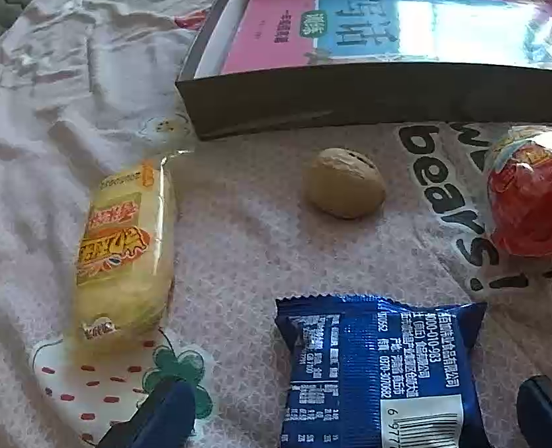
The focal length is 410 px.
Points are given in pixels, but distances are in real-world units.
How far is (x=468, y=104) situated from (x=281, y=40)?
0.462ft

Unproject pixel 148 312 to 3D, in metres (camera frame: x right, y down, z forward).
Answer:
(-0.045, 0.029, 0.134)

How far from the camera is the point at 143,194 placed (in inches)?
6.51

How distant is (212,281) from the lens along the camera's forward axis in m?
0.161

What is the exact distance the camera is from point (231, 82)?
0.199m

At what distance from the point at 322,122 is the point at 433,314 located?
0.434ft

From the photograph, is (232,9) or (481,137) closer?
(481,137)

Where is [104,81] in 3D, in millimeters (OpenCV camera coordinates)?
(-138, -112, 289)

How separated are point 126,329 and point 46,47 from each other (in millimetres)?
407

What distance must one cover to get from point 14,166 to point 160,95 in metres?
0.115

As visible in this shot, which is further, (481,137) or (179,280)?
(481,137)

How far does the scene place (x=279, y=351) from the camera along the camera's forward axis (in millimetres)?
136

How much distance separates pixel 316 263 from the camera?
15.8 centimetres

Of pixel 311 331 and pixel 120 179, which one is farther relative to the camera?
pixel 120 179

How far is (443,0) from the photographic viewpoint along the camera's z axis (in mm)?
290

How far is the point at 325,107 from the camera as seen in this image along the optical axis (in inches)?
8.13

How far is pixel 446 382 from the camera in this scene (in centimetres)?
9.6

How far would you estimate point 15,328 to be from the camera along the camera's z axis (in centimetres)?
15.3

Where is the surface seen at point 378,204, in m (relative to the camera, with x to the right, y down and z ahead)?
(0.043, -0.008, 0.170)

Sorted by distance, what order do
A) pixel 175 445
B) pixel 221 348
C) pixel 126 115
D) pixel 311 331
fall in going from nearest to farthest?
pixel 175 445, pixel 311 331, pixel 221 348, pixel 126 115

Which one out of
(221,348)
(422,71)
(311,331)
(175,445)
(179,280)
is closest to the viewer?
(175,445)

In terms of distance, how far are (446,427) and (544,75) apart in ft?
0.604

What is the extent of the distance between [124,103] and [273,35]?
4.50 inches
